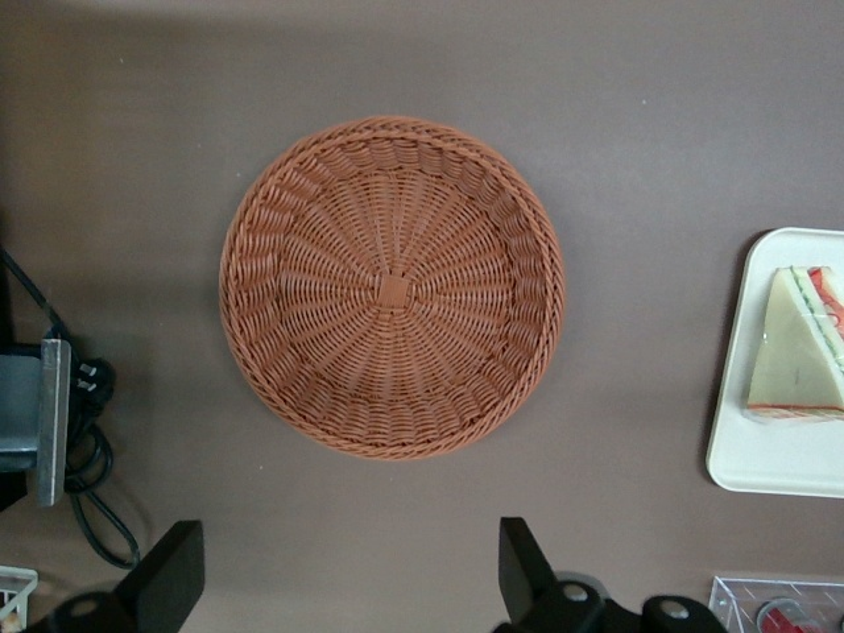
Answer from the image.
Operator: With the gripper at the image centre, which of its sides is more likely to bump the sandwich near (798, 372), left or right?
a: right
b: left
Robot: a
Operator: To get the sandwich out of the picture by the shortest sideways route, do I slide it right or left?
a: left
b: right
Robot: b
